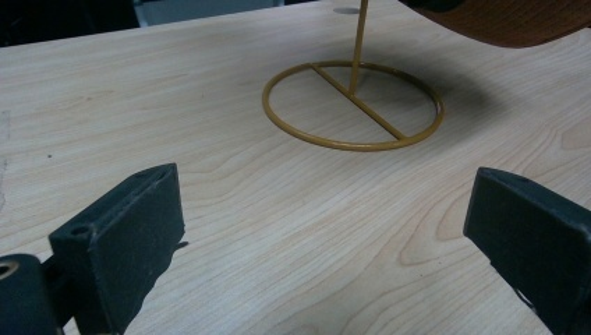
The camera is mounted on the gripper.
Pixel (243, 265) or pixel (222, 208): which one is farther away from the camera? Answer in a sentence.
Answer:
When pixel (243, 265) and pixel (222, 208) are compared by camera distance, the farther is pixel (222, 208).
Please report the distance between the lens and pixel (374, 158). No need to be exact. Answer in a sentence.
Answer:
From where the picture was taken, pixel (374, 158) is about 21 cm away.
What is the distance between the camera and pixel (542, 177)? No need to be exact. Answer in a sentence.
Answer:
The range from the camera to pixel (542, 177) is 20 cm.
Checking: how far is pixel (105, 158) from my camera right now? No need to be exact. Answer in a sentence.
Answer:
From the viewpoint of this photo, pixel (105, 158) is 21 cm away.
How long would a straight line from pixel (170, 307) to pixel (222, 208) be? No need to be exact. Answer in a sentence.
Answer:
The vector from pixel (170, 307) to pixel (222, 208) has a length of 6 cm.
Report the point-to-point distance between pixel (243, 265) and pixel (257, 214). No need to be exact. Answer in a sentence.
Answer:
The Euclidean distance from pixel (243, 265) to pixel (257, 214) measures 3 cm.
What is the true 3D distance from pixel (542, 177) to pixel (105, 158)? No need to be exact. Answer in a sentence.
Answer:
The distance separating pixel (542, 177) and pixel (105, 158) is roughly 30 cm.
